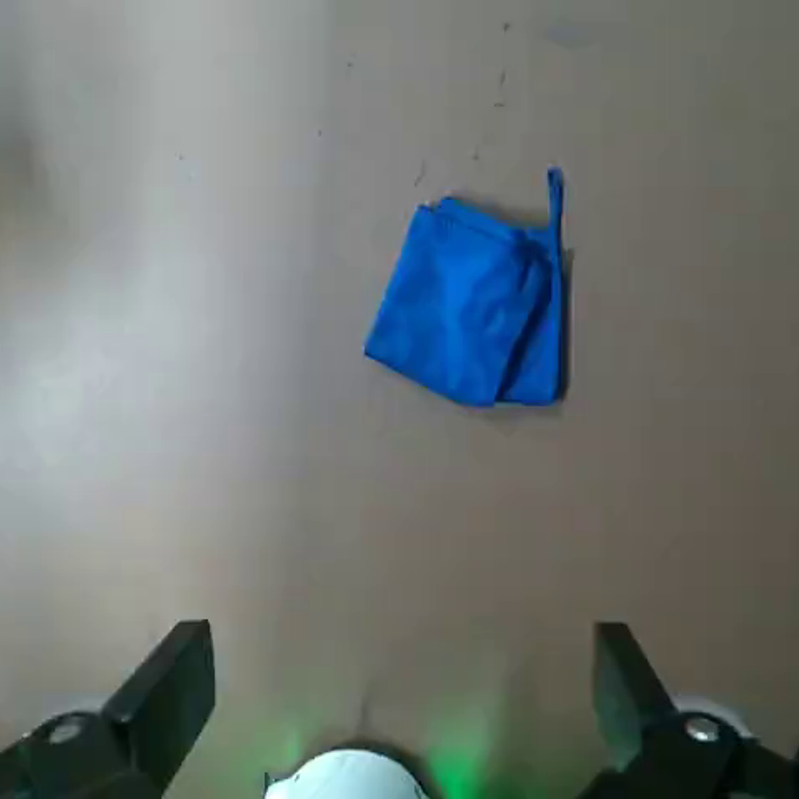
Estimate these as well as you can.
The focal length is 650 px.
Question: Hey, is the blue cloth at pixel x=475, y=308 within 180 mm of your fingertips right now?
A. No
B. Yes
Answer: A

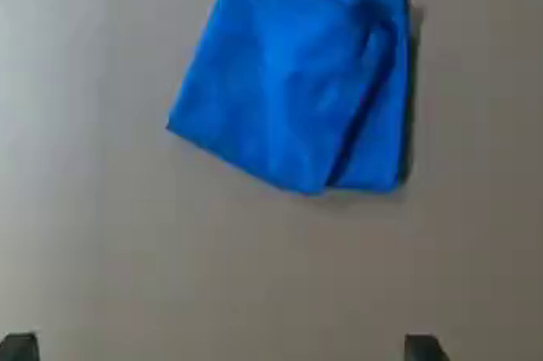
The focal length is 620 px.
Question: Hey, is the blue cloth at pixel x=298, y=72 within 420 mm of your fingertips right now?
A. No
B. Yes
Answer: B

